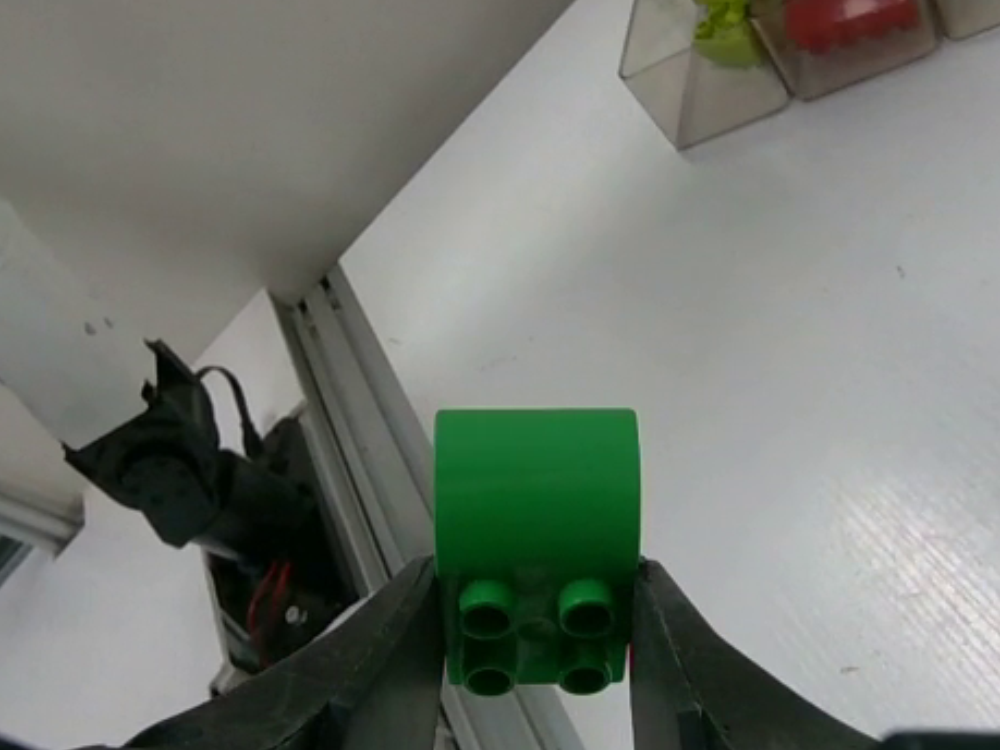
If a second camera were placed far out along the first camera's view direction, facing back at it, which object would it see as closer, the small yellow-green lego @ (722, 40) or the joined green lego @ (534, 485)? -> the small yellow-green lego
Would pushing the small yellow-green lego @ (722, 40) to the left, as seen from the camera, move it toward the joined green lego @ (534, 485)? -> yes
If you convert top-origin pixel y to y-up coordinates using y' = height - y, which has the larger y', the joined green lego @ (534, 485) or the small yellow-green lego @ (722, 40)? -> the small yellow-green lego
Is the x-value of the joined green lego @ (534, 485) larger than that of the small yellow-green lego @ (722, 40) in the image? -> no
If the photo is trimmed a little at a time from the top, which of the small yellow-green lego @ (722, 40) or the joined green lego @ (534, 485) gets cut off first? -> the small yellow-green lego
